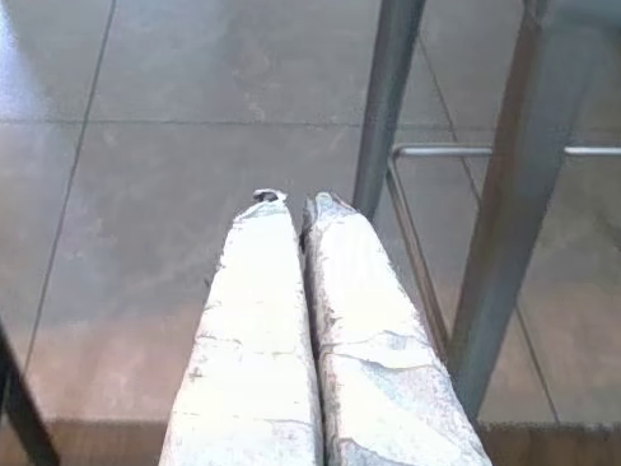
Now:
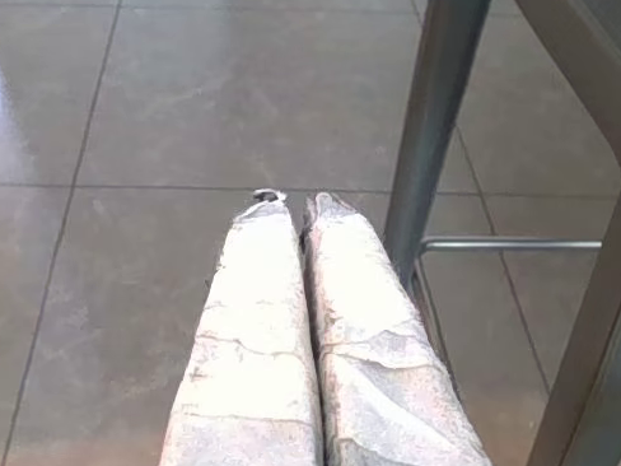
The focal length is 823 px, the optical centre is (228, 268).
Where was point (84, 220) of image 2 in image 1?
[96, 150]
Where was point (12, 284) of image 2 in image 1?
[33, 201]
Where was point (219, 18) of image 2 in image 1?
out of view
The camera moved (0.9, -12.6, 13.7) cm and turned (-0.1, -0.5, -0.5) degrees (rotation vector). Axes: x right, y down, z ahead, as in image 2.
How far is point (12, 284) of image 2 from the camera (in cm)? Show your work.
Same point in image 1: (33, 201)
Lens distortion: small
Corrected for the turn = (33, 201) rotated by (0.1, 0.5, 0.5) degrees = (41, 198)
Parallax in y = 198 - 284 = -86 px
Pixels from centre = 198 - 268 = -70 px
Depth = (focal length * move down - pixels from centre * move ahead) / parallax = (823 * (-12.6) - (-70) * 13.7) / (-86) = (-10369.8 - (-959)) / (-86) = -9410.8 / (-86) = 109.4 cm
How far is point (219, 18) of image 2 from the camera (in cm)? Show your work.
Same point in image 1: out of view, so can't triangulate
Depth: about 164.5 cm
